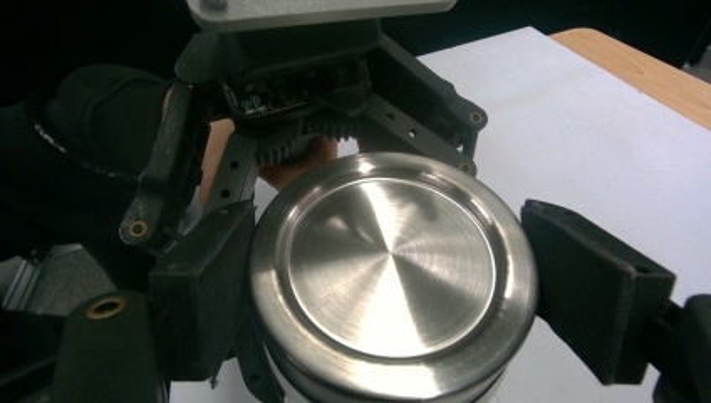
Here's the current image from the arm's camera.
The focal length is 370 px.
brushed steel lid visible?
Yep
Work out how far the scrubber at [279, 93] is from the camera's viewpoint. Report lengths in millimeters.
Not visible
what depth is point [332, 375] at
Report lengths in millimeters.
69
